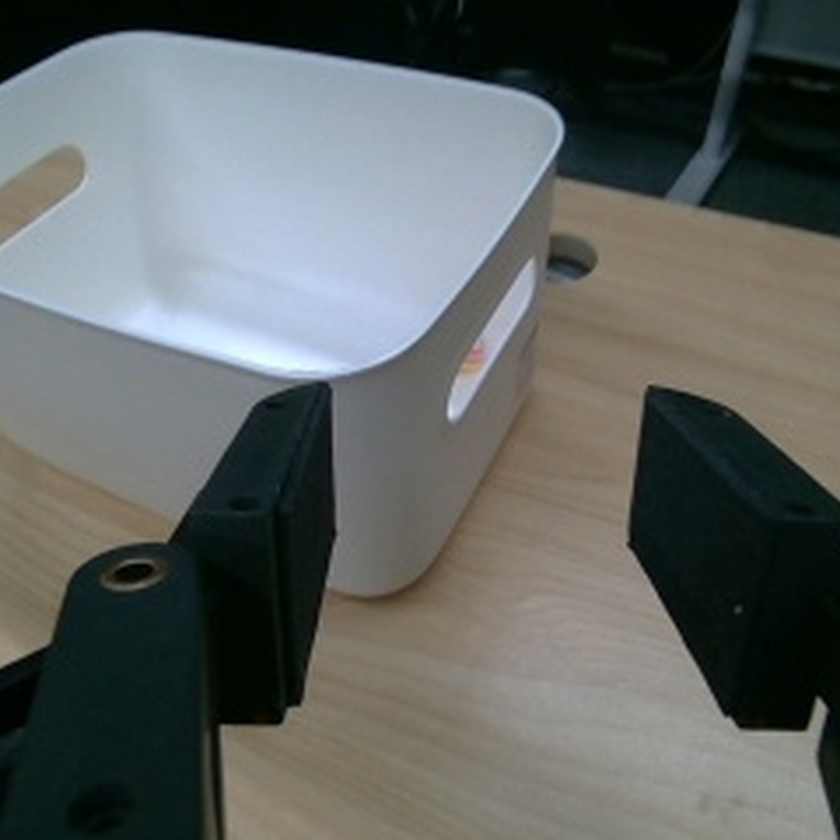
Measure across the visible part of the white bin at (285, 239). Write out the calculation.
Actual size ≈ 22.0 cm
Edges: (98, 481), (285, 51)
Apparent size = √((285 − 98)² + (481 − 51)²) = 469 px
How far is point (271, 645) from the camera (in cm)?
7.7
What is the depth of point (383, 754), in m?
0.287
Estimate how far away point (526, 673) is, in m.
0.304
